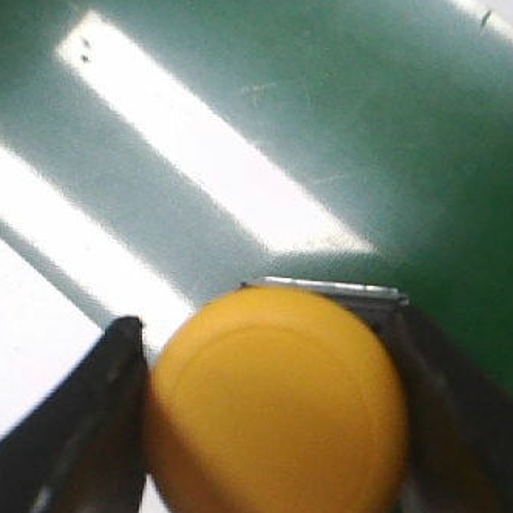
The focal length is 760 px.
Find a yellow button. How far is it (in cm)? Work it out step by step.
Pixel: (277, 404)
Edges: (146, 421), (405, 421)
Apparent size = 405 - 146 = 259 px
True size ≈ 3.4 cm
Depth = focal length * true size / apparent size = 760 * 3.4 / 259 = 10.0 cm
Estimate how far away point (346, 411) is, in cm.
9.7
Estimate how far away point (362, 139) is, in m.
0.227
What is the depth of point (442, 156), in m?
0.224
